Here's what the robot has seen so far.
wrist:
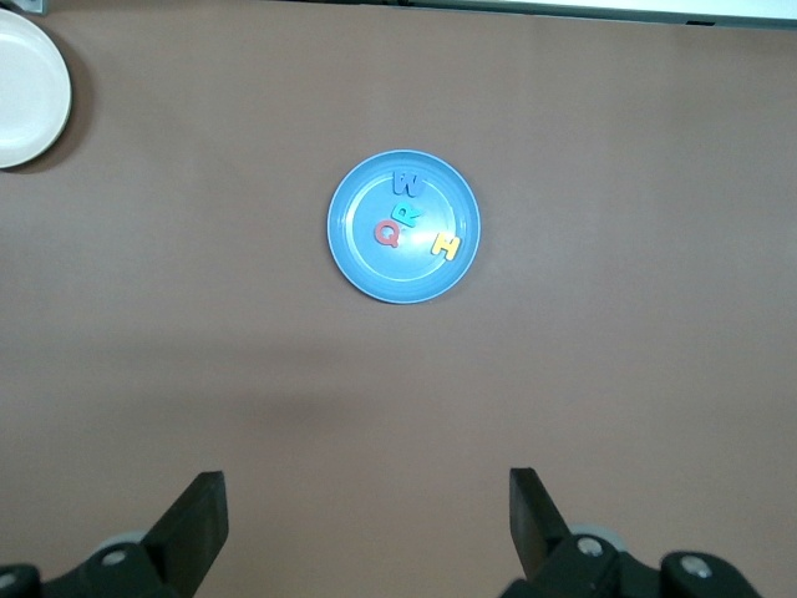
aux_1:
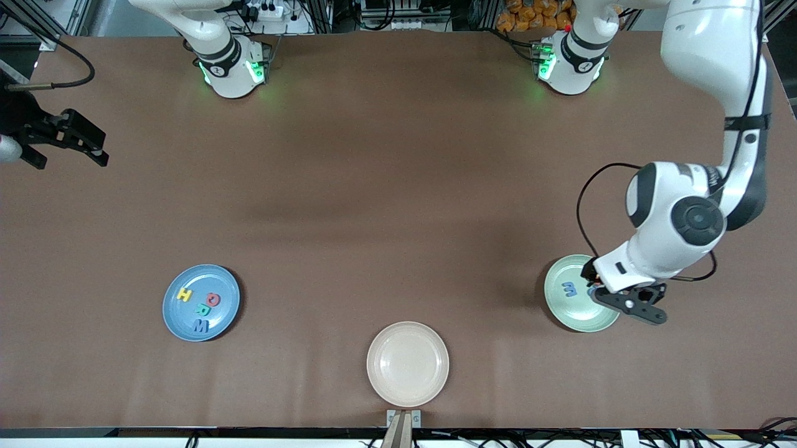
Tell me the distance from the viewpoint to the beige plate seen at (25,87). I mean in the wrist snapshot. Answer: 620 millimeters
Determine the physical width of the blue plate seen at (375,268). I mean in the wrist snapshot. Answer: 200 millimeters
